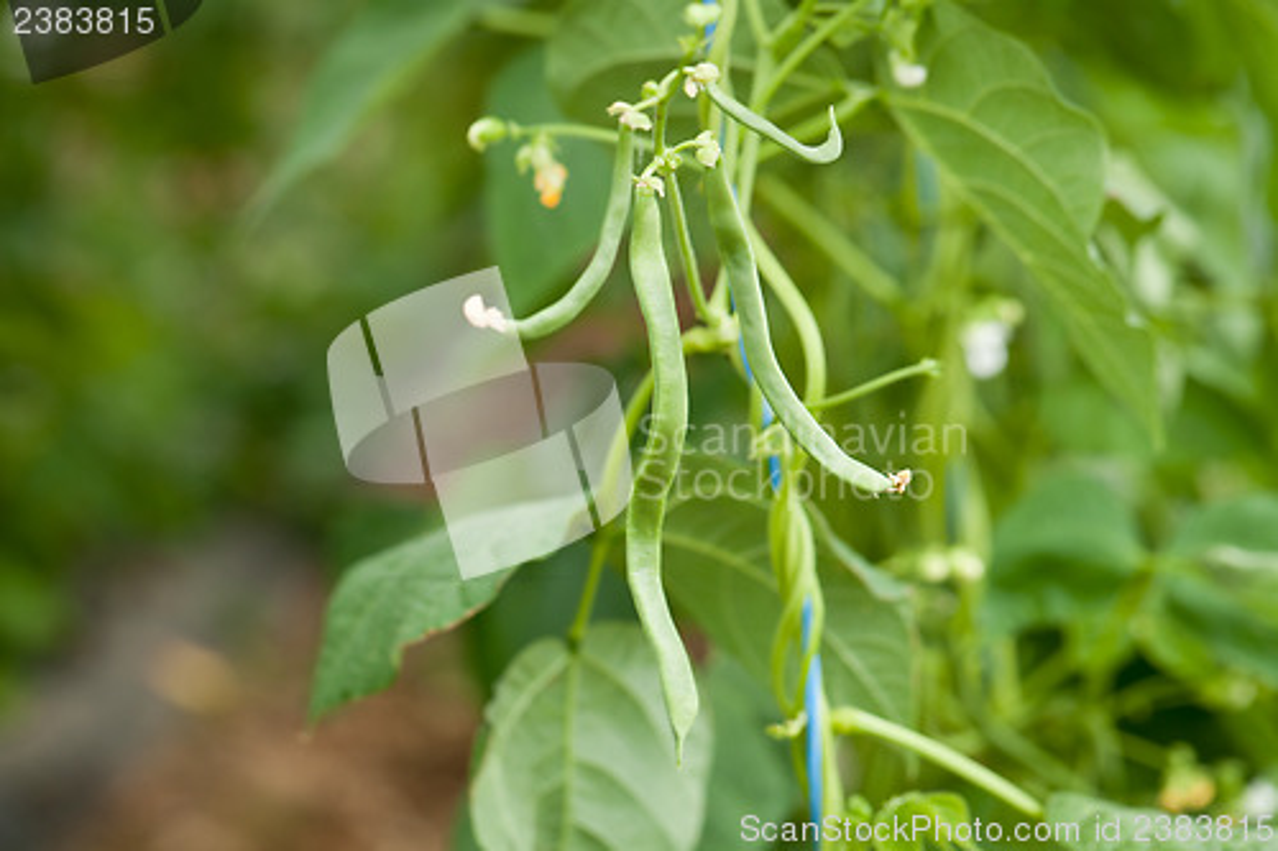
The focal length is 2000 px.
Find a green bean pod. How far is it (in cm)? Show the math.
Pixel: (658, 461)
Endpoints: (647, 190), (678, 747)
Span in the image = sqrt((678 - 647)^2 + (747 - 190)^2) = 558 px
Actual span ≈ 11.3 cm
Distance from the camera = focal length * actual span / span in the image = 2000 * 11.3 / 558 = 40.5 cm
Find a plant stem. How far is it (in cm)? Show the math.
Pixel: (936, 755)
Endpoints: (831, 711), (1041, 806)
Span in the image = sqrt((1041 - 831)^2 + (806 - 711)^2) = 230 px
Actual span ≈ 5.7 cm
Distance from the camera = focal length * actual span / span in the image = 2000 * 5.7 / 230 = 49.6 cm
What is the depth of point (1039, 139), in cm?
52.2
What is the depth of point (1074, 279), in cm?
53.1
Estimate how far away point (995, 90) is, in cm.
52.2
